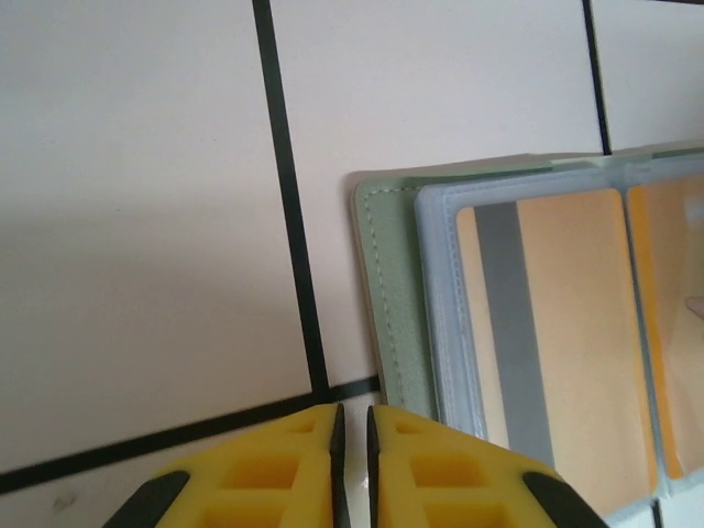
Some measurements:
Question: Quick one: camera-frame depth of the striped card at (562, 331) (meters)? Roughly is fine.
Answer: 0.12 m

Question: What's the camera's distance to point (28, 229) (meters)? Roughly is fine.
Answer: 0.08 m

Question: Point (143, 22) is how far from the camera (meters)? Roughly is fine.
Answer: 0.09 m

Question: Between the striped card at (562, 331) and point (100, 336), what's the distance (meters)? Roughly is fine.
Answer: 0.11 m

